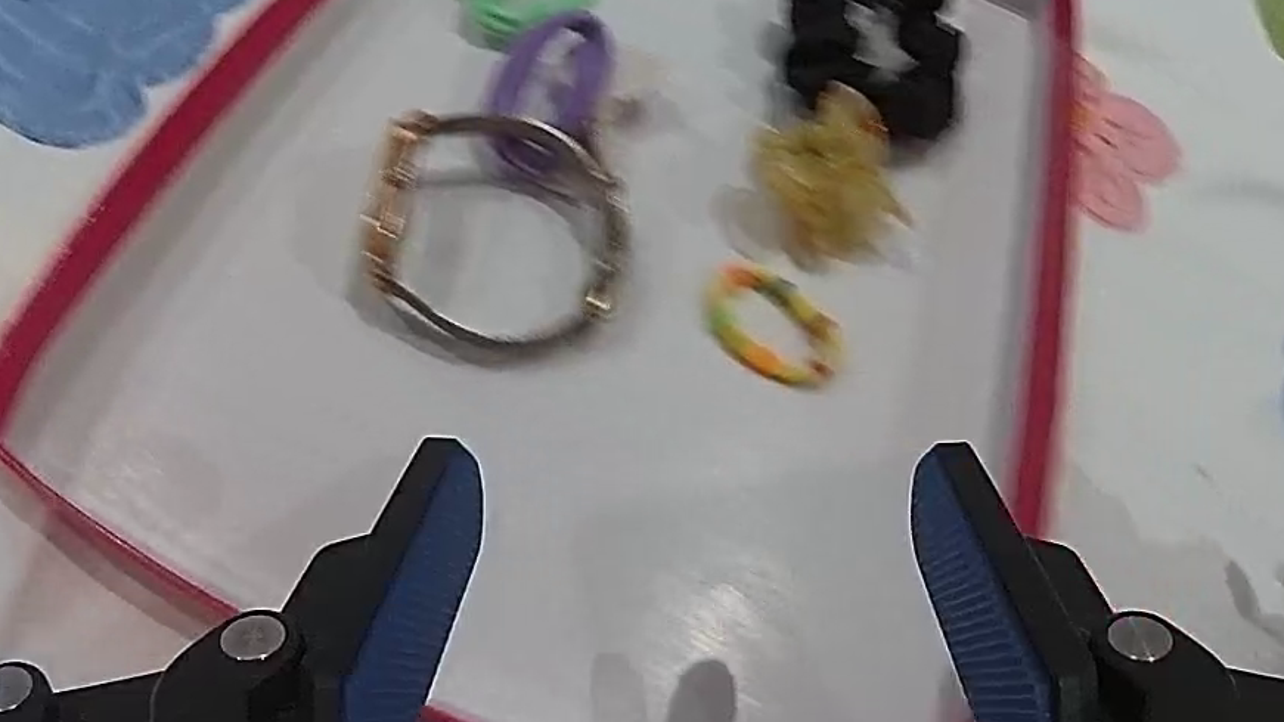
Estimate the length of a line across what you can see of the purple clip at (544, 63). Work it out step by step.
Actual size ~ 2.8 cm
Opposite edges: (505, 50), (606, 85)
Size in the image = sqrt((606 - 505)**2 + (85 - 50)**2) = 107 px
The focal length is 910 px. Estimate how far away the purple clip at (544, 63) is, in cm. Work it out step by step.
Depth = focal length * actual size / size in the image = 910 * 2.8 / 107 = 23.8 cm
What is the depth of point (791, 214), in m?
0.237
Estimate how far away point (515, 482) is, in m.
0.184
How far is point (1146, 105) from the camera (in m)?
0.310
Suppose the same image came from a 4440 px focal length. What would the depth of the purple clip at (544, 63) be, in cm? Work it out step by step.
Depth = focal length * actual size / size in the image = 4440 * 2.8 / 107 = 116.2 cm
